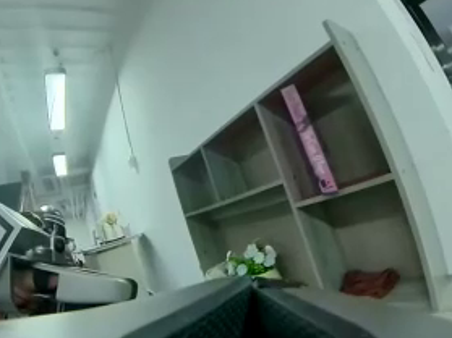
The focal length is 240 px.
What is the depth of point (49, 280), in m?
0.183
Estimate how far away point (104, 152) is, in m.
2.953
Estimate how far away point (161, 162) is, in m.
1.510
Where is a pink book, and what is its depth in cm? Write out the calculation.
Position in the image: (308, 141)
Edge pixels: (287, 86), (331, 194)
Size in pixels = √((331 − 287)² + (194 − 86)²) = 117 px
Actual size ≈ 24.6 cm
Distance = focal length × actual size / size in pixels = 240 × 24.6 / 117 = 50.5 cm
